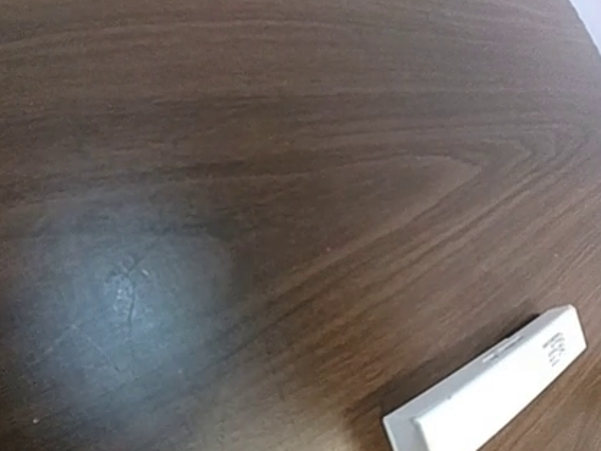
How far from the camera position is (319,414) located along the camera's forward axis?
0.574ft

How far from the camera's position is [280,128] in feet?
0.695

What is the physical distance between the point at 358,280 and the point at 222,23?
134mm

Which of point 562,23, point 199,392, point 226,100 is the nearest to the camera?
point 199,392

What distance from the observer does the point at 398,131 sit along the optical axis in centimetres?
25.5

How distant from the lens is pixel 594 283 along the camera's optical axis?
1.096 feet

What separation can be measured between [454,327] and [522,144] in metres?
0.176

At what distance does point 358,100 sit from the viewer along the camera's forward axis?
0.246 meters

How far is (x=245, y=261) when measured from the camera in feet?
0.594

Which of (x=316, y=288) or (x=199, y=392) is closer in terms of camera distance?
(x=199, y=392)

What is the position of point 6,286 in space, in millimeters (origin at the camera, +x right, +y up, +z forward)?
(-92, -17, 133)

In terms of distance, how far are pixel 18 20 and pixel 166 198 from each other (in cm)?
9.8

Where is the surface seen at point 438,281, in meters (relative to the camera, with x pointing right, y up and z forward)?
(0.069, -0.028, 0.233)

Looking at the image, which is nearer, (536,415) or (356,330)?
(356,330)

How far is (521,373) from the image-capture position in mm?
209

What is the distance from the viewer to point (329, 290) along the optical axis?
19.7 cm

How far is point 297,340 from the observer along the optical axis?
18.1 centimetres

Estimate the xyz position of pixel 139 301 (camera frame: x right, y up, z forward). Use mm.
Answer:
(-54, -25, 155)

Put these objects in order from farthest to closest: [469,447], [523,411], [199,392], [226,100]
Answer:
[523,411] → [226,100] → [469,447] → [199,392]

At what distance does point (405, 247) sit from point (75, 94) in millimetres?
161

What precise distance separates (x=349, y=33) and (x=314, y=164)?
9.8cm

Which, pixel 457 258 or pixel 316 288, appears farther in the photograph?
pixel 457 258

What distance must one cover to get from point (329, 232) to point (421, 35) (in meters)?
0.178
